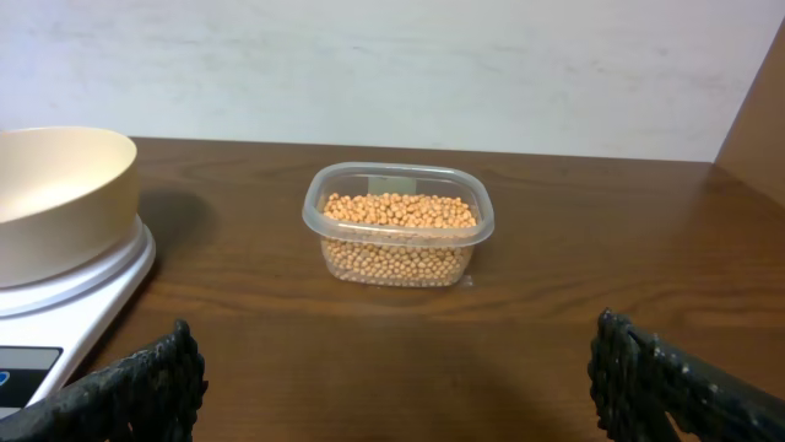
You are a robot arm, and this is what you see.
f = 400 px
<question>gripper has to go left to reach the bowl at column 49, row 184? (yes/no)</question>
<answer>Yes</answer>
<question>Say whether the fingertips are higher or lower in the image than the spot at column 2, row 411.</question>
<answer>Higher</answer>
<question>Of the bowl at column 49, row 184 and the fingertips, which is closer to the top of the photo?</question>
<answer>The bowl at column 49, row 184</answer>
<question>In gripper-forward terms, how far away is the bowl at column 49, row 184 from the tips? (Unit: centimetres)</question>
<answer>25.6</answer>
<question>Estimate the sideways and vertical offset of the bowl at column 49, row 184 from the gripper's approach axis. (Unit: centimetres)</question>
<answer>left: 30.3 / down: 4.6</answer>
